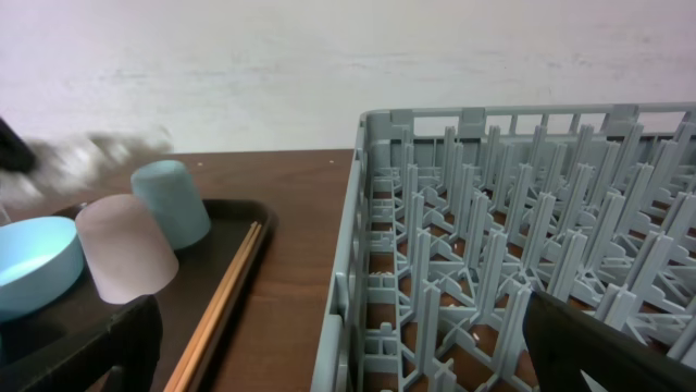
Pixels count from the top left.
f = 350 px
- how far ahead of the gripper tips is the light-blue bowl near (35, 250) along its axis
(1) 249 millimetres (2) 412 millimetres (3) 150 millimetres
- 1
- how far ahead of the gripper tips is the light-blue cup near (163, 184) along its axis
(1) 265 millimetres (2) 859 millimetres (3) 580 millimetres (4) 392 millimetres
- 1
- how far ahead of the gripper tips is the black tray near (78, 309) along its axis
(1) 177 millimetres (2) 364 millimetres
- 1
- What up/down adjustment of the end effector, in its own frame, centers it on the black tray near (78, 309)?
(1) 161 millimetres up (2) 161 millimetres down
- 2
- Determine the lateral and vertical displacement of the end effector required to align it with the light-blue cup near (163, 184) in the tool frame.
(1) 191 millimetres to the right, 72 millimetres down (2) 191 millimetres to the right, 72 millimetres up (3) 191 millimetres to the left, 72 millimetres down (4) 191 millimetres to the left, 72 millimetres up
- 3
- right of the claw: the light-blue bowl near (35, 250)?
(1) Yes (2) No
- 2
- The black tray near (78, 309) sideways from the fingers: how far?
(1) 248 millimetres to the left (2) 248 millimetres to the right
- 1
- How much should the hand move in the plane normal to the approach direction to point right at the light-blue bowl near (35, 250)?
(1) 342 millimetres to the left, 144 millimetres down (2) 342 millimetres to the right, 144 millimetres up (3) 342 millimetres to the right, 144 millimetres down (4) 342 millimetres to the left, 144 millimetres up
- 1
